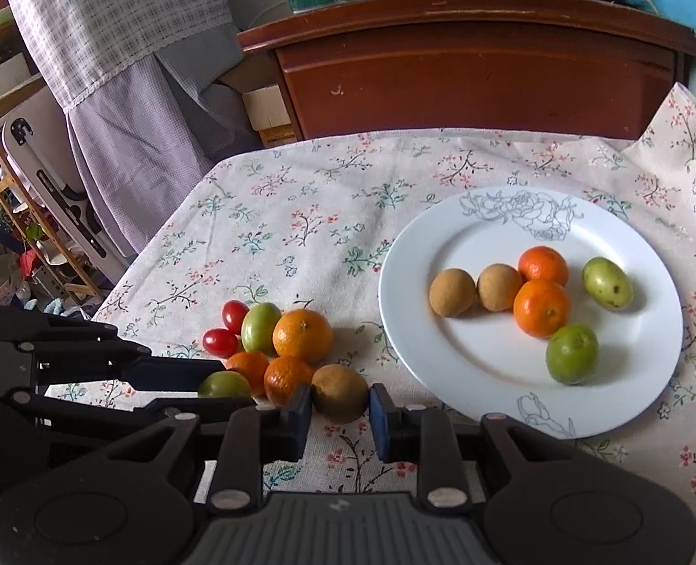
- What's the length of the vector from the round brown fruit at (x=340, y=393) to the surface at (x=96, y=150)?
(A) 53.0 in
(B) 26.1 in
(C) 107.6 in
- (B) 26.1 in
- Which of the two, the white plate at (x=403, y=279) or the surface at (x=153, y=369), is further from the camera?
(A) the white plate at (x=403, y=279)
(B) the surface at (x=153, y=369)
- (A) the white plate at (x=403, y=279)
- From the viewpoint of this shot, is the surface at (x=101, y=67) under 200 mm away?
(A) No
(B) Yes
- (A) No
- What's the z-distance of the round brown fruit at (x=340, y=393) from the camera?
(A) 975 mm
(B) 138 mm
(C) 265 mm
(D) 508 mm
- (B) 138 mm
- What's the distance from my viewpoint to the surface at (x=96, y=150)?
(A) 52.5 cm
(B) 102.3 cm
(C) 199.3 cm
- (A) 52.5 cm
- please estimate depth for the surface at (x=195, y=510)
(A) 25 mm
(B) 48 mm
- (B) 48 mm
